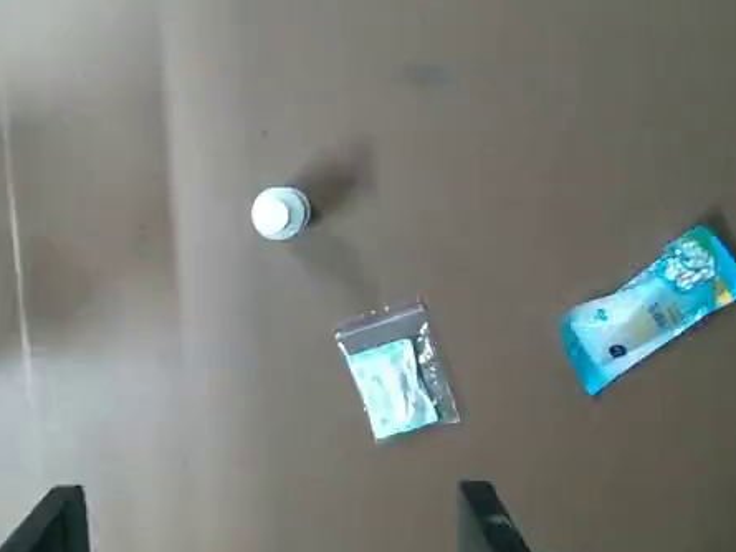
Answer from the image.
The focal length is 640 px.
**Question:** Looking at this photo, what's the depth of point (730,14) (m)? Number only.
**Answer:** 0.591

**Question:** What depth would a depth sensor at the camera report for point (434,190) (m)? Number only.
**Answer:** 0.616

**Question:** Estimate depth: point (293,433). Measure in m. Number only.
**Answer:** 0.649

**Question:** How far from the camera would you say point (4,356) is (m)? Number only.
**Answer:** 0.645

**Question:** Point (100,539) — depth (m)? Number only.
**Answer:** 0.669

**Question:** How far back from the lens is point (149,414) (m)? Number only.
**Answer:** 0.650

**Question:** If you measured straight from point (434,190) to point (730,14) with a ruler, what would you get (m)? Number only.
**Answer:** 0.302

